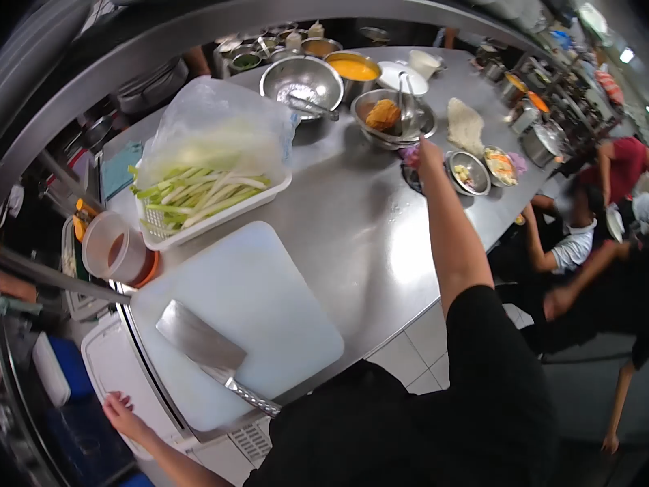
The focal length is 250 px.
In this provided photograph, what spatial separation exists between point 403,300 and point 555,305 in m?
0.62

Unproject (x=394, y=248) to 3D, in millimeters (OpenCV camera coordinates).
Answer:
(181, 13, 625)

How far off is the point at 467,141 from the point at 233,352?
1009 millimetres

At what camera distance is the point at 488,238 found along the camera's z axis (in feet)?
2.18

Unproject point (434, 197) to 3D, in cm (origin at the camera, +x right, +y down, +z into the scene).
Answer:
(20.9, -8.8, 43.6)

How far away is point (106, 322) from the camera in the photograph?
1.916 ft

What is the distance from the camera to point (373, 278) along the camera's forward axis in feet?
1.96

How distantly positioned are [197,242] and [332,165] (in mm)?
425

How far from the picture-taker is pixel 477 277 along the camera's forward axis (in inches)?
12.51

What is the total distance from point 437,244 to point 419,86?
743 millimetres

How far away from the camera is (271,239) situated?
52.4cm

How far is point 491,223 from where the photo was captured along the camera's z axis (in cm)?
68.5

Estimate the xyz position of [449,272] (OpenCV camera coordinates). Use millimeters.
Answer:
(197, 46, 359)

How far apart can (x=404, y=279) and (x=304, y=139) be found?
49.8 cm

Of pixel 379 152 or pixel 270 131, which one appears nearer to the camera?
pixel 270 131

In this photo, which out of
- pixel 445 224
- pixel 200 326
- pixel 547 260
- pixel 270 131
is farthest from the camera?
pixel 547 260

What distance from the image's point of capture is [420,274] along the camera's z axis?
0.61m

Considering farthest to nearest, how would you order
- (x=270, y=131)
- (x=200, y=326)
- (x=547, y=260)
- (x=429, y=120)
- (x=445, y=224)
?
(x=547, y=260) > (x=429, y=120) > (x=270, y=131) > (x=200, y=326) > (x=445, y=224)

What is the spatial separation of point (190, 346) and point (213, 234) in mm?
271

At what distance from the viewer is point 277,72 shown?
0.64 meters

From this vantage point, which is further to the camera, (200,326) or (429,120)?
(429,120)

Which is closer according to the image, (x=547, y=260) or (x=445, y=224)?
(x=445, y=224)

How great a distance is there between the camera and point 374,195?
66.8 centimetres
